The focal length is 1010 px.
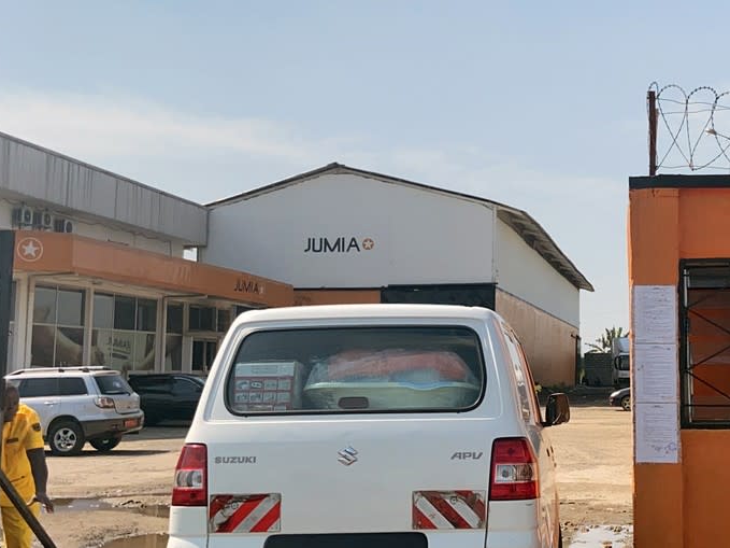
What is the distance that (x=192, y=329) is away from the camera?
35.4 meters

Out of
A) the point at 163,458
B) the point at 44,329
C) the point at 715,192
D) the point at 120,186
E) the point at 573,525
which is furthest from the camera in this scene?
the point at 120,186

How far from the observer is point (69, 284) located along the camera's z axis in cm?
2764

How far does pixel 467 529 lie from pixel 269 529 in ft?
3.01

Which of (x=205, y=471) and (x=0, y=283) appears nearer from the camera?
(x=205, y=471)

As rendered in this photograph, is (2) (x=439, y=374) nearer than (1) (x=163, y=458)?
Yes

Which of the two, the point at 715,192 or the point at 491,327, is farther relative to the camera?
the point at 715,192

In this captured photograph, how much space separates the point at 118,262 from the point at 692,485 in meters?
20.2

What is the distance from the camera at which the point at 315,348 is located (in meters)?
5.24

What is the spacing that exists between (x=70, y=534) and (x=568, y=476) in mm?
7722

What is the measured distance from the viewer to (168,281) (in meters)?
28.7

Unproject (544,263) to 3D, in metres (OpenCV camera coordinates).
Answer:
(9.34, -0.56, 52.38)

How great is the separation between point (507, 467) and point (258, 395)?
4.28 feet

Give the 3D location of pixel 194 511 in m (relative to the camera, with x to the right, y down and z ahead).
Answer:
(-0.80, 1.11, 4.73)

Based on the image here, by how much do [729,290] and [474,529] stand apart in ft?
15.7

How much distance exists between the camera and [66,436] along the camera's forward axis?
1880cm

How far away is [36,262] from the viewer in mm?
23577

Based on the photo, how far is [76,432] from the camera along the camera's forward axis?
18.7 meters

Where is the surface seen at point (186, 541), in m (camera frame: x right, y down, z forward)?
(-0.84, 1.25, 4.74)

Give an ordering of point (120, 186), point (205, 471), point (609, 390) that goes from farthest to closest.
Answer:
point (609, 390), point (120, 186), point (205, 471)

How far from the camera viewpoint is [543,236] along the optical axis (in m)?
45.6

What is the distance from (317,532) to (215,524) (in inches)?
19.0

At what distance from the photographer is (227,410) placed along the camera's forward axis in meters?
4.97
